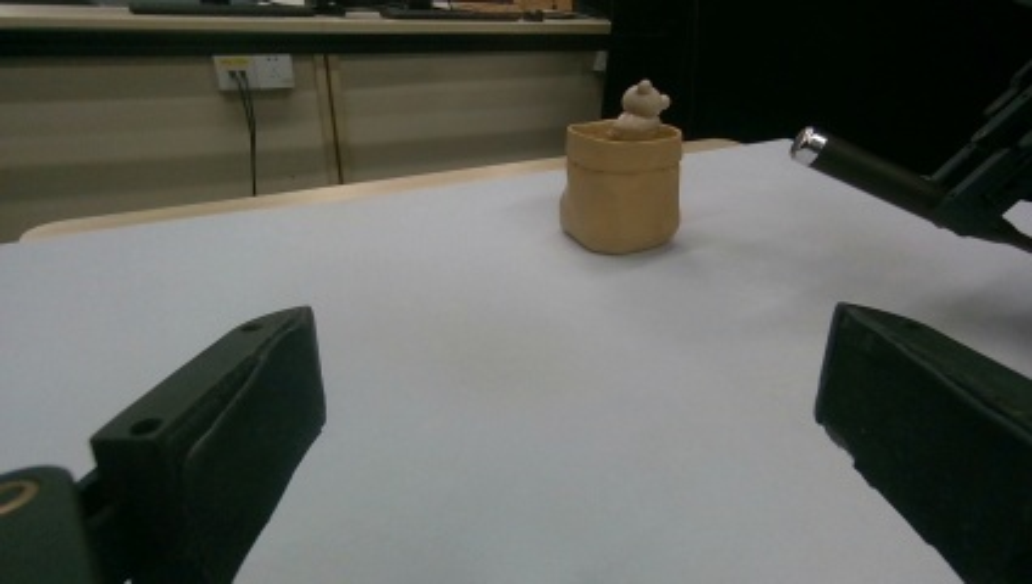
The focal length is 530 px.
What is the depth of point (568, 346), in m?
0.263
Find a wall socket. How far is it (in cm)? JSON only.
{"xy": [266, 66], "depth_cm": 128.4}
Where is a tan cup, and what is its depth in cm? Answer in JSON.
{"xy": [617, 205], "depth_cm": 33.7}
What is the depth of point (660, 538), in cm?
17.1
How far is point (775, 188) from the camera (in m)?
0.496
